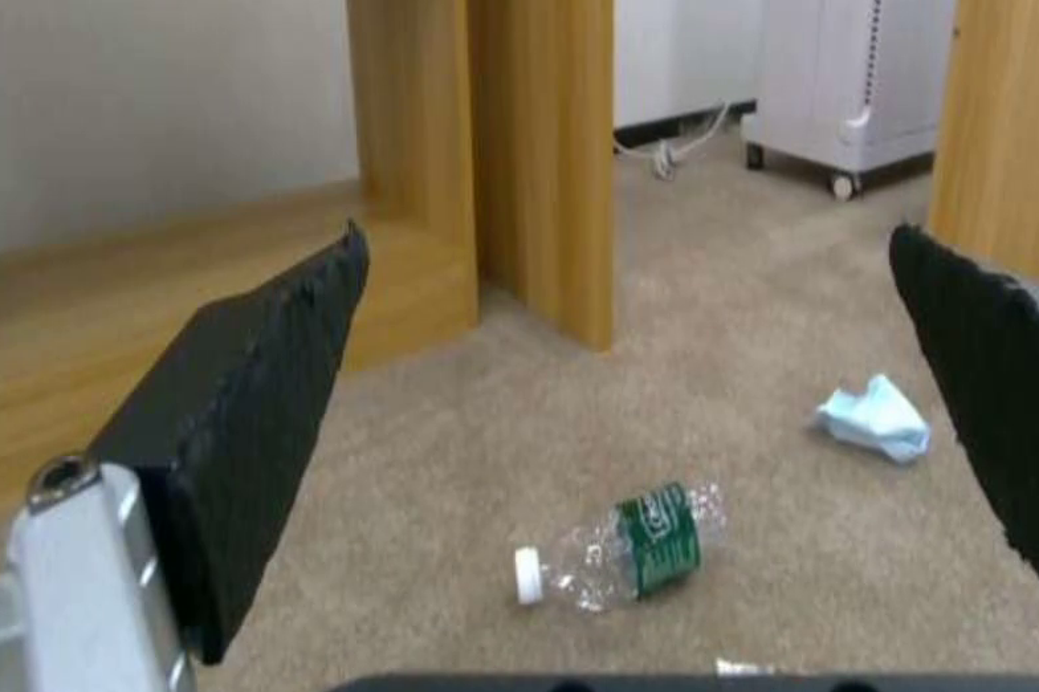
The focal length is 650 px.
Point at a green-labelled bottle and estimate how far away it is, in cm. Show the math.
Position in the image: (626, 553)
Edges: (517, 601), (723, 509)
Size in pixels = sqrt((723 - 517)**2 + (601 - 509)**2) = 226 px
Actual size ~ 15.2 cm
Depth = focal length * actual size / size in pixels = 650 * 15.2 / 226 = 43.7 cm
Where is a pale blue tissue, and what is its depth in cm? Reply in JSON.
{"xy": [879, 418], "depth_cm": 54.1}
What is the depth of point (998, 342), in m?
0.09
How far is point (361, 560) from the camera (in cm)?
45.2
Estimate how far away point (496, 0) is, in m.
0.74
